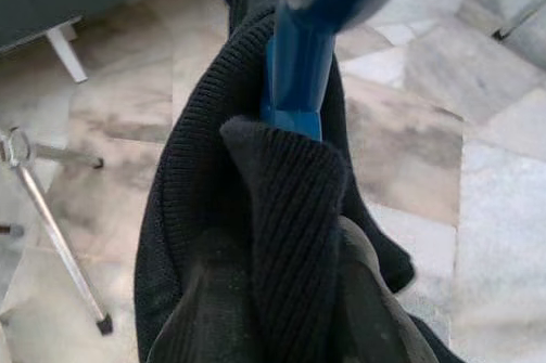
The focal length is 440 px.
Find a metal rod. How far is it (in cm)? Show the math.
Location: (26, 177)
Edge pixels: (20, 165), (110, 332)
Size in pixels = √((110 − 20)² + (332 − 165)²) = 190 px
Actual size ≈ 33.6 cm
Depth = focal length × actual size / size in pixels = 440 × 33.6 / 190 = 77.8 cm
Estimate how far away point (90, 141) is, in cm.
110.2
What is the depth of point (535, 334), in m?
0.697
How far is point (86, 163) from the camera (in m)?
1.003
